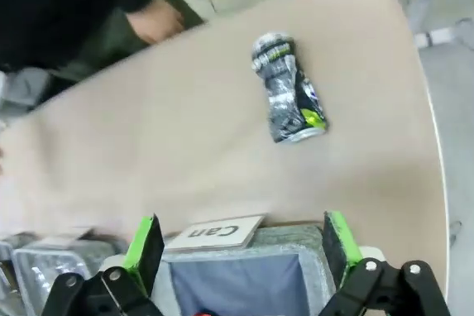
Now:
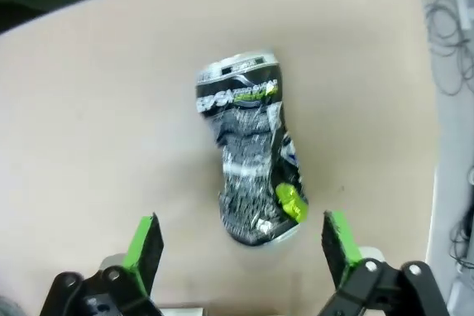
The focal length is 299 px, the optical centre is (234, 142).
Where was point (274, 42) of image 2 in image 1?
[299, 32]
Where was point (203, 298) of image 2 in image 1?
[263, 210]
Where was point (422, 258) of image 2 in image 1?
[438, 180]
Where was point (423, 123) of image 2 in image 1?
[411, 66]
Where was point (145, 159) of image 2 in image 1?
[228, 110]
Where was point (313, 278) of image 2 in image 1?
[344, 192]
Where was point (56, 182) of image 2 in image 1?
[172, 133]
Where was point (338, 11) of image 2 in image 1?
[336, 6]
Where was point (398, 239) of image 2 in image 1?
[409, 159]
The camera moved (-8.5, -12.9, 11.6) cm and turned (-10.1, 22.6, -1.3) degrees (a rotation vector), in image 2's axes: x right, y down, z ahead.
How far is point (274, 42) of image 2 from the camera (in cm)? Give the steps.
In image 1: (299, 32)
Lens distortion: too large to triangulate
Depth by eye ≈ 22.6 cm
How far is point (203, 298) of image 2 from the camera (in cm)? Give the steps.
In image 1: (263, 210)
Lens distortion: too large to triangulate
Depth by eye ≈ 25.8 cm
